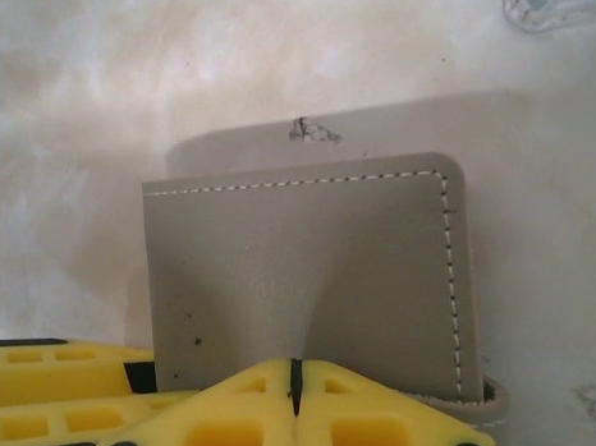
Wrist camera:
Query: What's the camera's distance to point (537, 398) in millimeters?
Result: 97
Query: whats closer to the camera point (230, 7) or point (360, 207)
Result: point (360, 207)
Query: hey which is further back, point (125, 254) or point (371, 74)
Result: point (125, 254)
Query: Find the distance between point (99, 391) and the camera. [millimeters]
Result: 125
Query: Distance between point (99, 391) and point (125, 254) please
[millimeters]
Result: 38
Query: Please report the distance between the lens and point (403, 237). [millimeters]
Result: 86
